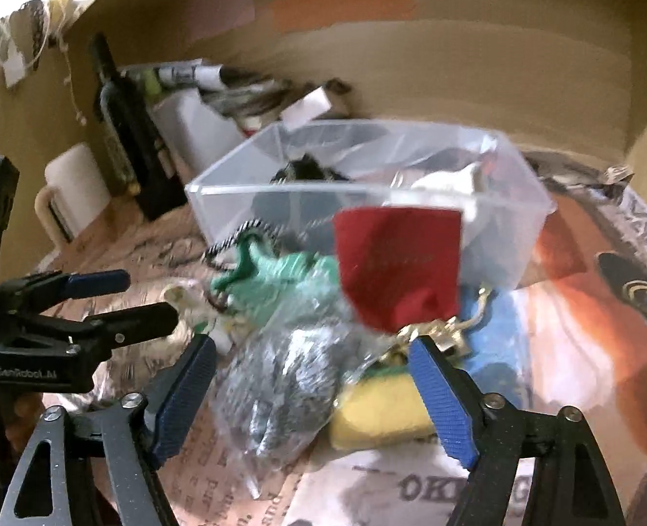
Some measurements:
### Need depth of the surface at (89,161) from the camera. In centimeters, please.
Its depth is about 31.0 cm.

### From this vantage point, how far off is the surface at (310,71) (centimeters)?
I'd estimate 38.2 cm.

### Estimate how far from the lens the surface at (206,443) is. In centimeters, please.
It's roughly 13.1 cm from the lens.

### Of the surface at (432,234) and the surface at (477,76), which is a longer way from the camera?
The surface at (477,76) lies farther out.

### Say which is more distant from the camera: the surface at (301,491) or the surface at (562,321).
I think the surface at (562,321).

